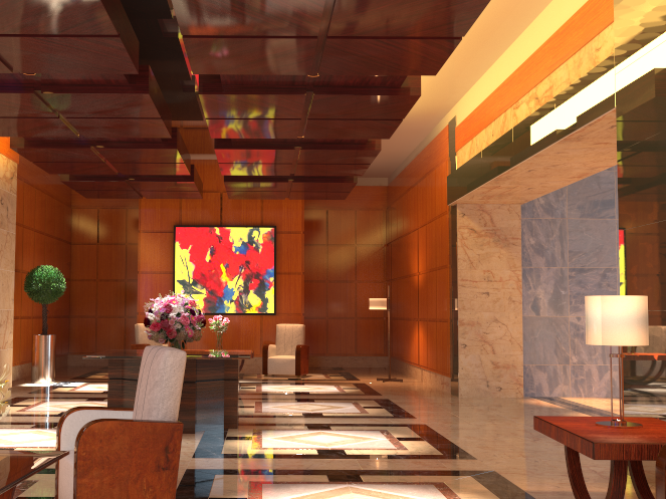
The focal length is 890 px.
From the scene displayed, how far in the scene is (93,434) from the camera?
454cm

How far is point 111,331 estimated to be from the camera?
19.1 metres

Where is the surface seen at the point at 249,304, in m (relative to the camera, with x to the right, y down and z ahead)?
(-1.61, 1.07, 17.13)

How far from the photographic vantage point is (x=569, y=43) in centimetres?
821

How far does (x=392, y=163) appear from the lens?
1796cm

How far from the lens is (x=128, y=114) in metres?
9.42

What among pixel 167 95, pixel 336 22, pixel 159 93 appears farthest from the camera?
pixel 167 95

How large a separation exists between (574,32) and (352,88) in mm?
2071

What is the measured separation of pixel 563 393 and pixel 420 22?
7803 mm

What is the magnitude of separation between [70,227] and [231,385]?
11334 mm

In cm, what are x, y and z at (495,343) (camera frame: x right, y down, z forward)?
(228, 133, 1275)

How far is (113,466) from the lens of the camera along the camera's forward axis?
15.0ft

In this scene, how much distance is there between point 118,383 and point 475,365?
5675 mm

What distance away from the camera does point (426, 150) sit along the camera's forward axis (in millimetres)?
15156

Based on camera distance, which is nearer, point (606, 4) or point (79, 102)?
point (606, 4)

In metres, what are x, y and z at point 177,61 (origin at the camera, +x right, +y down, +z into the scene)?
(-1.86, -2.25, 10.55)

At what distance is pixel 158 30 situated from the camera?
9372mm

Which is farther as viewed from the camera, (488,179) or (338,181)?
(338,181)

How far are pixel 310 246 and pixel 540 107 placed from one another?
1116cm

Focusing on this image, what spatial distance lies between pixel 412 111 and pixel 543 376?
429 cm

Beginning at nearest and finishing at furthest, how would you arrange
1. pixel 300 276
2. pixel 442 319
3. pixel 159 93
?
pixel 159 93
pixel 442 319
pixel 300 276

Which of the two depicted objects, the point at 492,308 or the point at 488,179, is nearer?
the point at 488,179

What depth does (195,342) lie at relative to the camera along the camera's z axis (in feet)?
56.0
